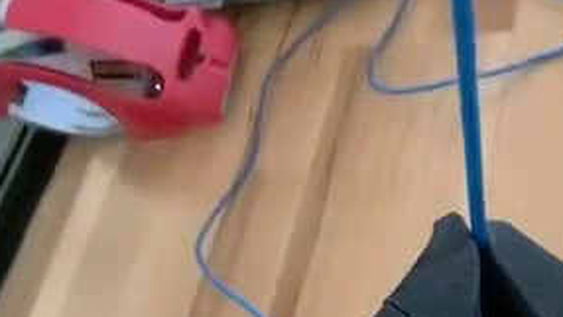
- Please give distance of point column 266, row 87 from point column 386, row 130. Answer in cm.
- Roughly 6.8 centimetres
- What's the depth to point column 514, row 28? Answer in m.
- Roughly 0.234 metres
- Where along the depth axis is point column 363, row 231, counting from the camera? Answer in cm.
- Roughly 23.7 centimetres
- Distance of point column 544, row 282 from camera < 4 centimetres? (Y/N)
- N
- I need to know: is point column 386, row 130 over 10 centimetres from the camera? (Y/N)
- Y
